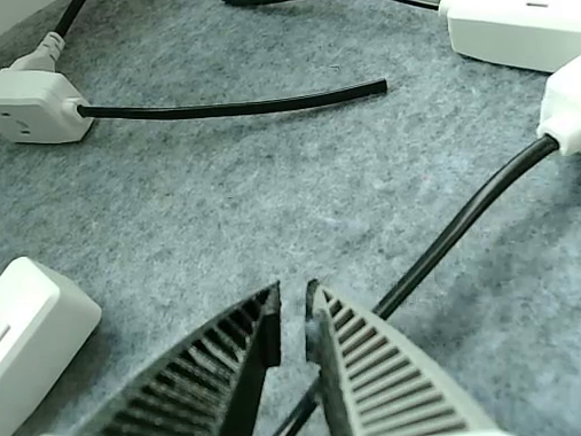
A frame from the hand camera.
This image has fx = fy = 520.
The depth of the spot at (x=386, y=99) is 18.6 centimeters.
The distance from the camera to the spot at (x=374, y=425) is 8.0 centimeters.
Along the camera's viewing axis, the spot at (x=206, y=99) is 22.3 centimeters out.
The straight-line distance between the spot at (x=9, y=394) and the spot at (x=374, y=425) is 11.1 centimeters.
